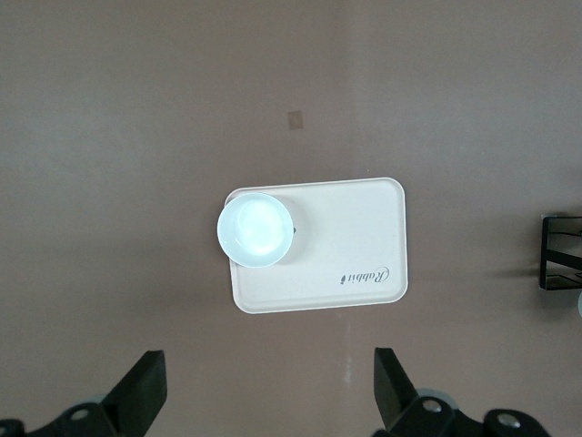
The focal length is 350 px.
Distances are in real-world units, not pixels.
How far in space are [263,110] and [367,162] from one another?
0.642 ft

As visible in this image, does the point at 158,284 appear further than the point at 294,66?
Yes

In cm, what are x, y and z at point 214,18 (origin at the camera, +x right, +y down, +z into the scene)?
(-12.9, -32.9, 56.6)

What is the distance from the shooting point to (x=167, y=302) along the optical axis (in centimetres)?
62.1

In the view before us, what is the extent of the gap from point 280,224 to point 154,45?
0.36m

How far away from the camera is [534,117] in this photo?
59.4cm

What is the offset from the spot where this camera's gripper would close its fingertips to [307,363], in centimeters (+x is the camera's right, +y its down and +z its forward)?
(3.6, 19.4, 47.5)

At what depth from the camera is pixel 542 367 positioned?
648 mm

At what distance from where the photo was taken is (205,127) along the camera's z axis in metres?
0.59

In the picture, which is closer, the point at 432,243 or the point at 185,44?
the point at 185,44

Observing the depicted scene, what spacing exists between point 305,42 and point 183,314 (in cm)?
50.8

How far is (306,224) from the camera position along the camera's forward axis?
1.995ft

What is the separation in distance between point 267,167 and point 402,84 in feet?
0.86

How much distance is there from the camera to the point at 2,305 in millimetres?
616

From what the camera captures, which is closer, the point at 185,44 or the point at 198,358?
the point at 185,44

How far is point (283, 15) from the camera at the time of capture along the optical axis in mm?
567

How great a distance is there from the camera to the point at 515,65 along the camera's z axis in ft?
1.91

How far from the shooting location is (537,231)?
61.8 cm

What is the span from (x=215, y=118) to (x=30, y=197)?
0.34m

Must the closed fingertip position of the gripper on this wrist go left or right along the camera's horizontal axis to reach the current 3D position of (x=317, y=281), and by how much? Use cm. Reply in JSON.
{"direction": "right", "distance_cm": 5.2}

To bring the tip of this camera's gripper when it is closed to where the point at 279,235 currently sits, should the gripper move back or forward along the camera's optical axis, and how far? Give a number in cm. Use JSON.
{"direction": "forward", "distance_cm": 42.3}

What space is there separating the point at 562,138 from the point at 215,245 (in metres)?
0.62

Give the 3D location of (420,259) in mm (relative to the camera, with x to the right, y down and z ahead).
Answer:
(223, 64, 620)

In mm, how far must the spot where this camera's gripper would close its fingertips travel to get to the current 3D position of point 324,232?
453

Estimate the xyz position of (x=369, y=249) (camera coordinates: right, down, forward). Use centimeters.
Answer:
(13.2, 4.8, 61.4)
